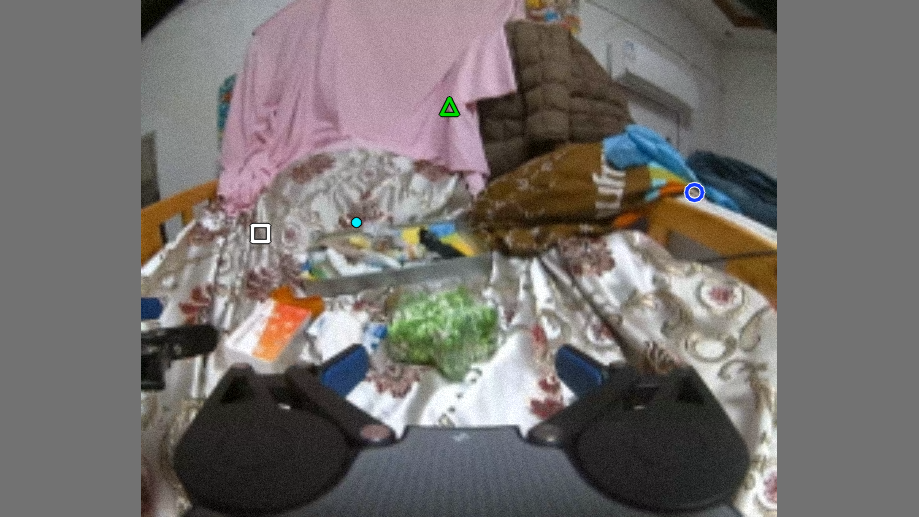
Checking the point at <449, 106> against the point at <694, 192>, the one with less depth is the point at <694, 192>.
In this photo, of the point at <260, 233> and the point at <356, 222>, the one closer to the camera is the point at <260, 233>.
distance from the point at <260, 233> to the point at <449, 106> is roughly 71 centimetres
